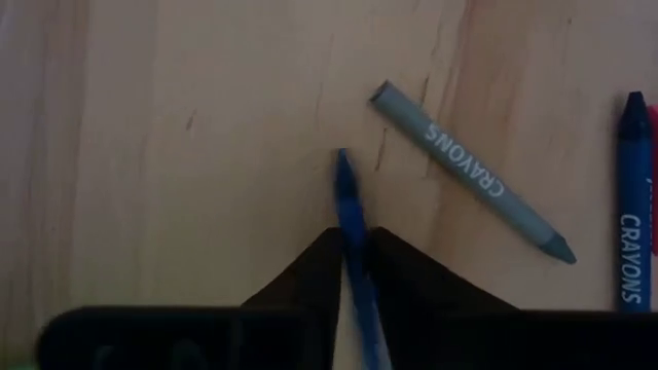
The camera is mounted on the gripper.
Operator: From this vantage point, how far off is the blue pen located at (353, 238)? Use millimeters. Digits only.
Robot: 96
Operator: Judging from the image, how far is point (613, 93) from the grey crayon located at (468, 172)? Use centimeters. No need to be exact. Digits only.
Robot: 5
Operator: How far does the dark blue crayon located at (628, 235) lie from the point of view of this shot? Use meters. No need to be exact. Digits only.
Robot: 0.10
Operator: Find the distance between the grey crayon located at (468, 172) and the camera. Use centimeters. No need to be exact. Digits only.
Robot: 10
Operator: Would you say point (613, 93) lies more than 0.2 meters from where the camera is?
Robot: no
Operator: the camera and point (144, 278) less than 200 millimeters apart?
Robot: yes
